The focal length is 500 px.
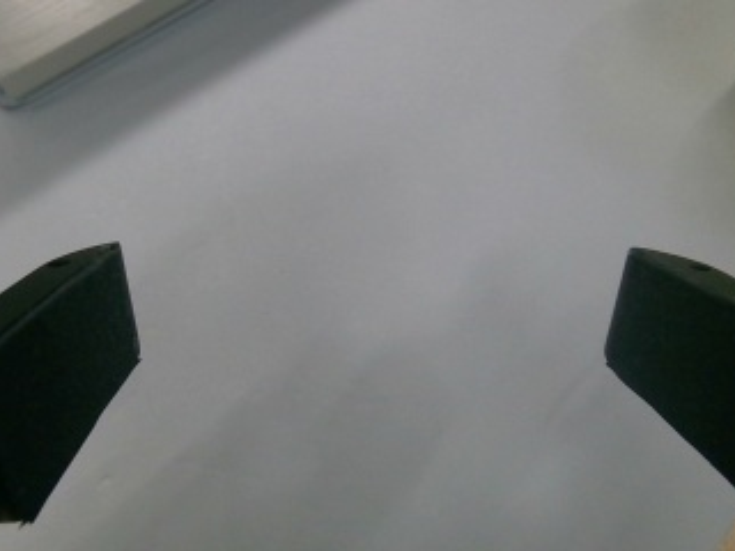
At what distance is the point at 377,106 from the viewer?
0.181 m

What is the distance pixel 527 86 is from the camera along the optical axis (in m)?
0.184

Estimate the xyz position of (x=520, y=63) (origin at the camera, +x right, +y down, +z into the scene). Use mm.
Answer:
(57, -79, 189)

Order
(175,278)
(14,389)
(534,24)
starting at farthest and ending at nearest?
1. (534,24)
2. (175,278)
3. (14,389)

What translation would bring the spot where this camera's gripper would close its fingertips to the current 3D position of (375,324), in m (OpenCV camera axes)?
(-0.001, 0.012, 0.031)

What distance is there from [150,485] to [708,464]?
0.139 metres

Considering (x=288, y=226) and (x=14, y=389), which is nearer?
(x=14, y=389)

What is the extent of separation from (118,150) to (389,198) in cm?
9.9

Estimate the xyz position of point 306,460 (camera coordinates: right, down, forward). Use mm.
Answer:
(-16, 47, 126)

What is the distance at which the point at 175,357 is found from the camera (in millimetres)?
139

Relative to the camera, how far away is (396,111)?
0.180 m

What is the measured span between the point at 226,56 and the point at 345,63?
0.157ft

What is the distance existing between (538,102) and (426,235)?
0.070 metres

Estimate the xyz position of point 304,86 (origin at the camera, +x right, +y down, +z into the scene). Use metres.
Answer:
(-0.024, -0.071, 0.186)

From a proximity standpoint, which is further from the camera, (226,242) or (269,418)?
(226,242)

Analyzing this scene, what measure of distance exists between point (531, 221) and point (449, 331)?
4.6 centimetres

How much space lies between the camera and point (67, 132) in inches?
6.98

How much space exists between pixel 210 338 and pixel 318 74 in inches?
4.29

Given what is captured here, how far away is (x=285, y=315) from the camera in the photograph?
14.4 centimetres

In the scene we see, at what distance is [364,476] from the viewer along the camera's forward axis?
0.408 ft

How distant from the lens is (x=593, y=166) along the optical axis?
0.551 feet

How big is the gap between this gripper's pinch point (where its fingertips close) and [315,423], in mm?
44

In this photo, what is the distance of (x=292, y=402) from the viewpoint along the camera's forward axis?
5.21 inches

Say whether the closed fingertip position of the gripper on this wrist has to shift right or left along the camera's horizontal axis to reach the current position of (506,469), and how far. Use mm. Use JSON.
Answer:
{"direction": "right", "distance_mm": 31}

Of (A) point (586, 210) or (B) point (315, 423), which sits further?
(A) point (586, 210)

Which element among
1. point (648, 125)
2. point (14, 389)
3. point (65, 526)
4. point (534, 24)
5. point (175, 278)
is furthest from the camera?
point (534, 24)

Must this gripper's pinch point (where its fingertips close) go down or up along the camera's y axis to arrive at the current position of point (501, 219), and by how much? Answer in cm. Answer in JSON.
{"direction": "up", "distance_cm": 2.0}
